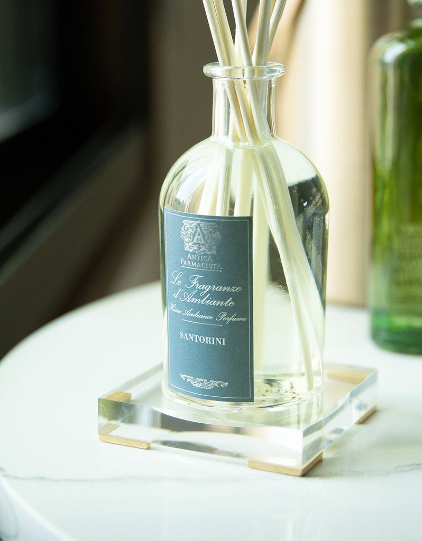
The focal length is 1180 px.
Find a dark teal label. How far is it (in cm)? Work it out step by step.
Position in the image: (209, 306)
Opposite edges: (204, 216), (214, 400)
Span in the image = sqrt((214 - 204)^2 + (400 - 216)^2) = 184 px
Real span: about 8.7 cm
Depth = focal length * real span / span in the image = 1180 * 8.7 / 184 = 55.8 cm
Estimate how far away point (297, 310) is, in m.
0.560
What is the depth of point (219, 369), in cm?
55.7
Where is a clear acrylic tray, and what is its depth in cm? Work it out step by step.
Position in the image: (241, 428)
Opposite edges: (98, 426), (373, 410)
Span in the image = sqrt((373 - 98)^2 + (426 - 410)^2) = 275 px
Real span: about 13.4 cm
Depth = focal length * real span / span in the image = 1180 * 13.4 / 275 = 57.5 cm
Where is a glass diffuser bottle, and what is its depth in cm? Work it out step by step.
Position in the image: (243, 255)
Opposite edges: (243, 66), (243, 407)
Span in the image = 407 - 66 = 341 px
Real span: about 16.2 cm
Depth = focal length * real span / span in the image = 1180 * 16.2 / 341 = 56.1 cm
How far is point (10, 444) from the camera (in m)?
0.584
